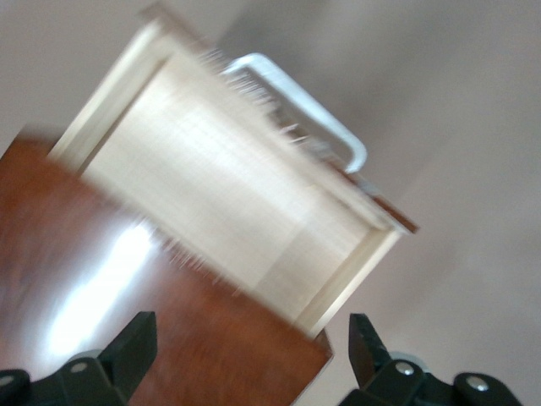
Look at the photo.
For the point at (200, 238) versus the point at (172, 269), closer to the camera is the point at (172, 269).
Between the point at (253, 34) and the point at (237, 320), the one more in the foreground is the point at (237, 320).
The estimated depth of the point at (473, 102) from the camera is 0.484 m.
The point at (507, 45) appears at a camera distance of 0.472 m.
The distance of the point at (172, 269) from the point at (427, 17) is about 0.482 m.
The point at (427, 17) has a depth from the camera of 0.464 m.
